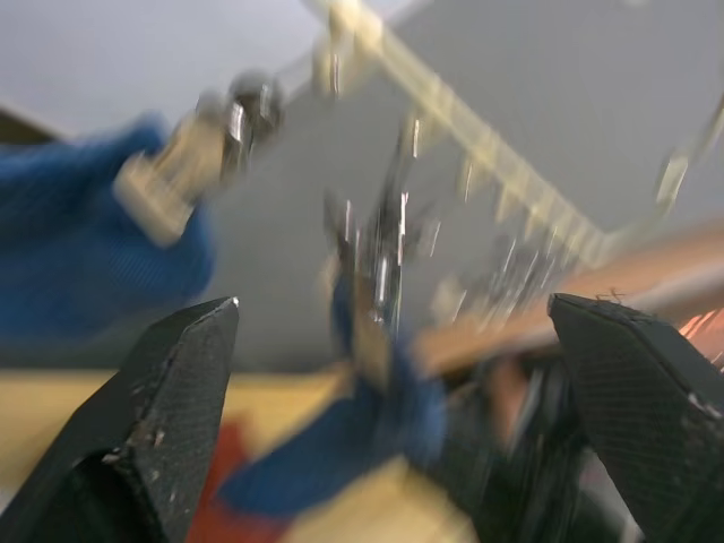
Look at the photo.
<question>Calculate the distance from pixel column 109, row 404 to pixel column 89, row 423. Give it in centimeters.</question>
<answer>0.3 cm</answer>
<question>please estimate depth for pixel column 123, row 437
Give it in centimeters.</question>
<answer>5.7 cm</answer>
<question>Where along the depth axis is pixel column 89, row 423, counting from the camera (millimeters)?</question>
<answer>60 mm</answer>
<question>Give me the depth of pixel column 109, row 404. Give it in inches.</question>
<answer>2.5 in</answer>
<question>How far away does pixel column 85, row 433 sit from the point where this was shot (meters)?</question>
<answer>0.059 m</answer>
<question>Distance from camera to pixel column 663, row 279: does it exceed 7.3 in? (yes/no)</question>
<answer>yes</answer>
